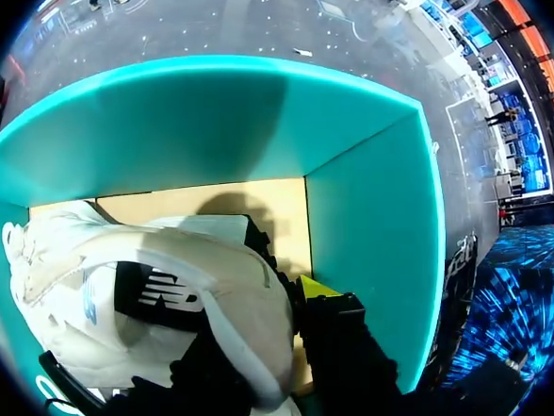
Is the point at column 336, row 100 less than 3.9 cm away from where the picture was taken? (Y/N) N
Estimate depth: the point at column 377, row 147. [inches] 3.8 in
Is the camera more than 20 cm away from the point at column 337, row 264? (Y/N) N
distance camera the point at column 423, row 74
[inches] 13.0 in
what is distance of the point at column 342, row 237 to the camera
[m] 0.139 m
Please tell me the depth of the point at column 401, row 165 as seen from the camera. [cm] 8.2 cm
